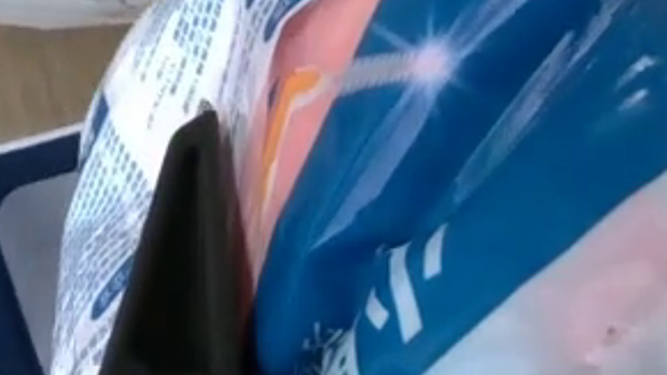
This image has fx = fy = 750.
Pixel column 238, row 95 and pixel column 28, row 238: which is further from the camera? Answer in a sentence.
That would be pixel column 28, row 238.
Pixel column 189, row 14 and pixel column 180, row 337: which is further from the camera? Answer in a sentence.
That would be pixel column 189, row 14.
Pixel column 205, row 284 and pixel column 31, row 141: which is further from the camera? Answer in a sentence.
That would be pixel column 31, row 141.
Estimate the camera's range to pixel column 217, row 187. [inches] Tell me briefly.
Approximately 3.7 inches.
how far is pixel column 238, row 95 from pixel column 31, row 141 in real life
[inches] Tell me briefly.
roughly 5.4 inches
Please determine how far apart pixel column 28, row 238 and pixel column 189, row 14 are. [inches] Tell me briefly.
About 4.4 inches.
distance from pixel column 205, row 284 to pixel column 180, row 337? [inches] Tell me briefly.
Looks like 0.3 inches.
